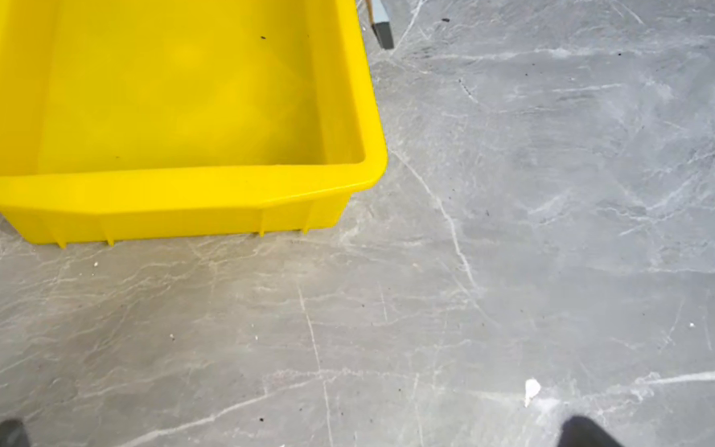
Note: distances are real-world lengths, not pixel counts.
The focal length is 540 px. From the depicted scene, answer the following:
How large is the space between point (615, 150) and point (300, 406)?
24.8 centimetres

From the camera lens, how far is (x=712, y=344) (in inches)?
12.80

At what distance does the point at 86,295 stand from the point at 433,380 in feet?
0.572

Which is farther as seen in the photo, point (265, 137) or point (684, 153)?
point (684, 153)

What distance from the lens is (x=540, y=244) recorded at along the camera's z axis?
325mm

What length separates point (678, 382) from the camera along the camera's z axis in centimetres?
31.3

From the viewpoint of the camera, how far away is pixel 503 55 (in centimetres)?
37.5

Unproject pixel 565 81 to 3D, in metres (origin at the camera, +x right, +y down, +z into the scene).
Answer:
(0.140, -0.093, 0.377)

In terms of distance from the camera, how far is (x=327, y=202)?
26.1 centimetres

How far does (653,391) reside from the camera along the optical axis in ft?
1.009

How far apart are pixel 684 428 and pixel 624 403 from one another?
3.0 cm

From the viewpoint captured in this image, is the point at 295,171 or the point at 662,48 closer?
the point at 295,171

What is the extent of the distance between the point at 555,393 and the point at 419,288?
8.0cm

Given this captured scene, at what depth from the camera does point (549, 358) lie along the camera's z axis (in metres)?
0.301

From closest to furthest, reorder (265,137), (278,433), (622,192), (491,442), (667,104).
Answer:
(278,433), (491,442), (265,137), (622,192), (667,104)

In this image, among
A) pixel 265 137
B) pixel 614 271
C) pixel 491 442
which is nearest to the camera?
pixel 491 442

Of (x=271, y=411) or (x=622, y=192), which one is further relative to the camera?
(x=622, y=192)

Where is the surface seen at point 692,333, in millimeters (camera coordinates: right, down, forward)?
(179, 52, 325)

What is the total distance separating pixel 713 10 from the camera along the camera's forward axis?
0.435m

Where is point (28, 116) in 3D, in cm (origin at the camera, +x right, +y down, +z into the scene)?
(-16.8, -5.1, 25.5)

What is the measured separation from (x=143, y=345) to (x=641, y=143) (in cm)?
32.4

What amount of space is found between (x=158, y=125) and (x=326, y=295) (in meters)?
0.130

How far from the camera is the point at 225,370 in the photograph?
0.264m
